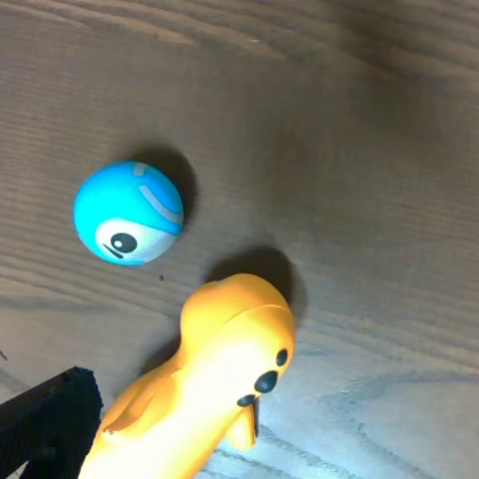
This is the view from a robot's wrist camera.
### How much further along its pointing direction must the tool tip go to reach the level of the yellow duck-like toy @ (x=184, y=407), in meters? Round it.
0.08 meters

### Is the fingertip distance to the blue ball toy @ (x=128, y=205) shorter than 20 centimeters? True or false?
True

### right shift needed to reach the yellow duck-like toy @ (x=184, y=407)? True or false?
False

